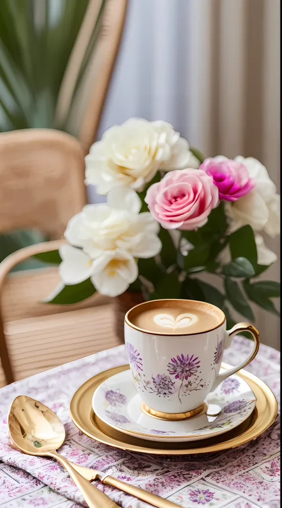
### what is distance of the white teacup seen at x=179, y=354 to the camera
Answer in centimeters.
64.4 centimeters

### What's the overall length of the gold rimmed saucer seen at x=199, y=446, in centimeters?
16.3 centimeters

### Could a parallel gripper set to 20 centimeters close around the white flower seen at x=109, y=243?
yes

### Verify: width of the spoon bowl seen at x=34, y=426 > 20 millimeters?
yes

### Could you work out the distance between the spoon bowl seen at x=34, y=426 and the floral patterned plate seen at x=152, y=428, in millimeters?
100 millimeters

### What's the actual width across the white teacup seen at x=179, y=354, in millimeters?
93 millimeters

